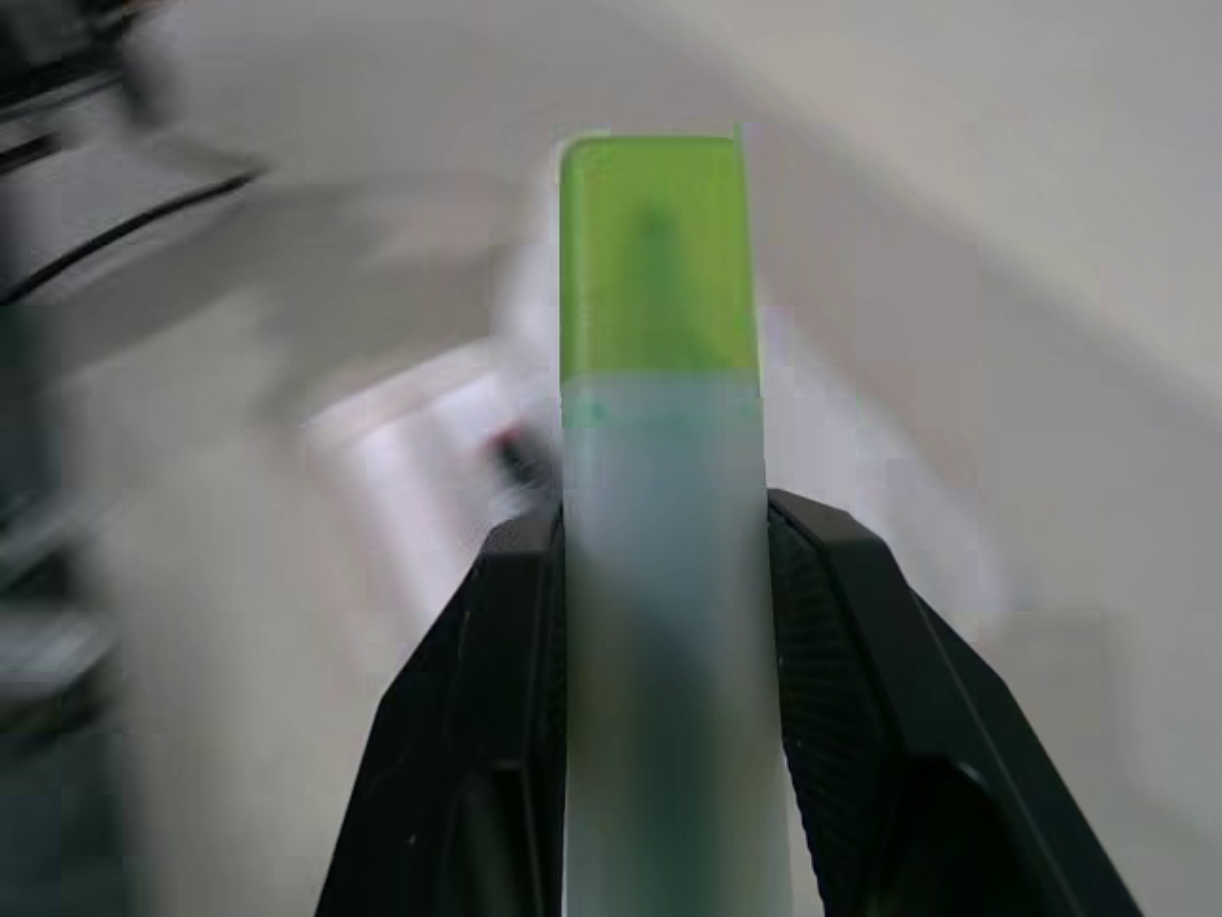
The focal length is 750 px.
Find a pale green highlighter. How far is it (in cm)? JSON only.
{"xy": [676, 778], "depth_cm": 8.2}
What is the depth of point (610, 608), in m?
0.085
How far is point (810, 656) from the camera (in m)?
0.074
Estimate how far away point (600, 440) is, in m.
0.089
